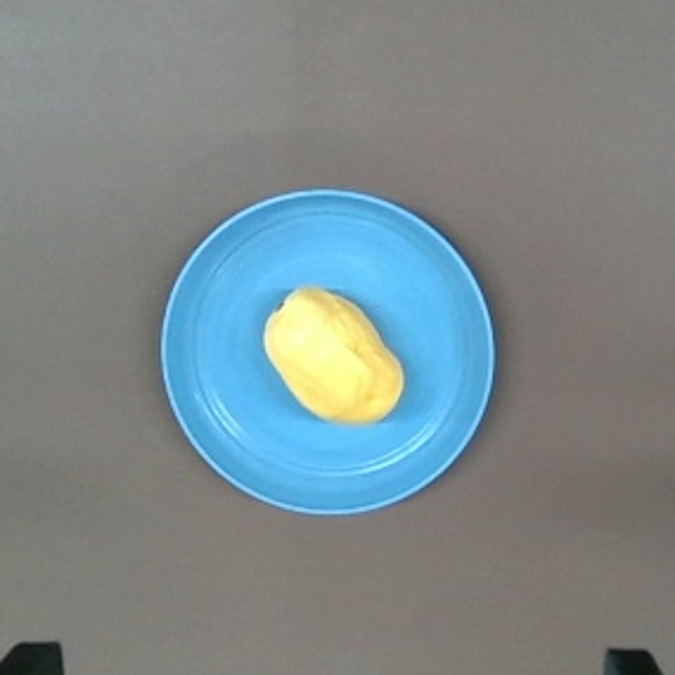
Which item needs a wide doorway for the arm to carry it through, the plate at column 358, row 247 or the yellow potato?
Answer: the plate
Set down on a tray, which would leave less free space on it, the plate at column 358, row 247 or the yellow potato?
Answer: the plate
